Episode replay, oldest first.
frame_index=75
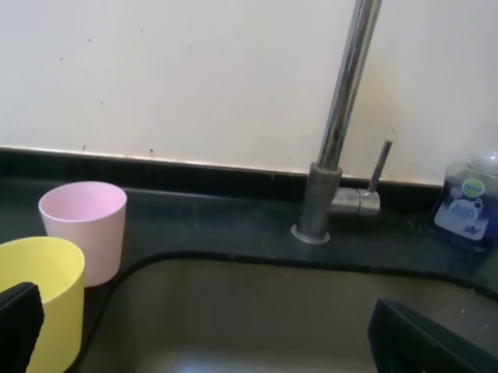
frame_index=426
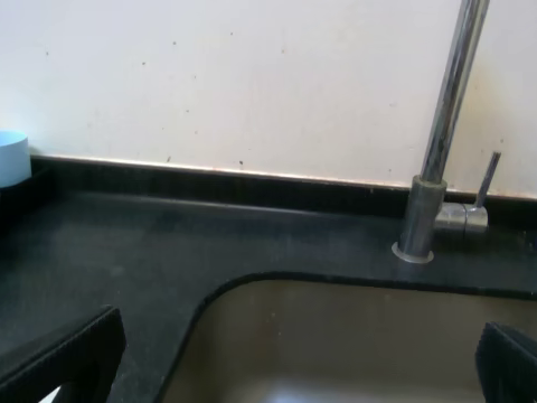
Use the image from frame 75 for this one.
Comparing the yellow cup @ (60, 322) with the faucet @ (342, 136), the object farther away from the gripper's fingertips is the faucet.
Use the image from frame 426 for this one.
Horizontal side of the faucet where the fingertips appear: left
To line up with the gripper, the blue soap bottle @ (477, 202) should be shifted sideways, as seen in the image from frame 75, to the left.
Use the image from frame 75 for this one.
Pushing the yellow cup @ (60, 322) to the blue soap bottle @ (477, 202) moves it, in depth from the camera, farther
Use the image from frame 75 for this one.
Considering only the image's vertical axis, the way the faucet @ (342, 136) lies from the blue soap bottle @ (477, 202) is up.
